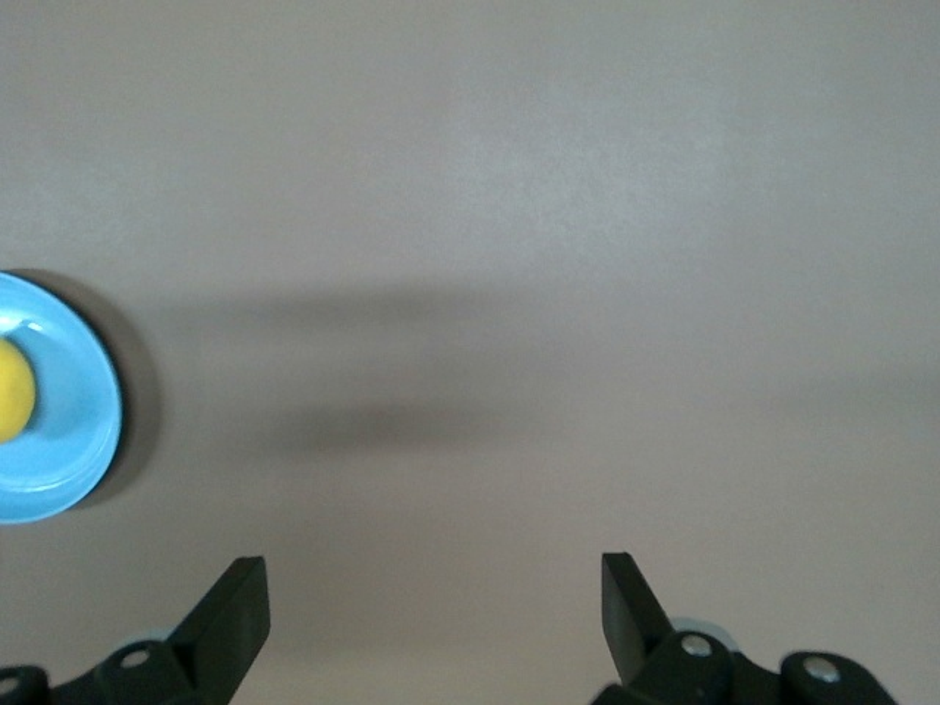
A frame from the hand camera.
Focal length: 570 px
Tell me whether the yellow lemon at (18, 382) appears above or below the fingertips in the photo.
In the photo, the yellow lemon at (18, 382) is above the fingertips.

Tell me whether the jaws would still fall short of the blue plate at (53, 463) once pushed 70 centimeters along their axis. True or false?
False

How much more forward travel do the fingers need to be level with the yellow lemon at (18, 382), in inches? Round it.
10 inches from the fingertips.

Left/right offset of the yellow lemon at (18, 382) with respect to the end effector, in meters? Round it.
It's 0.32 meters left.

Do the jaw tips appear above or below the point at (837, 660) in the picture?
In the picture, the jaw tips are above the point at (837, 660).

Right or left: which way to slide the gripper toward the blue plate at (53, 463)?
Confirmed: left.

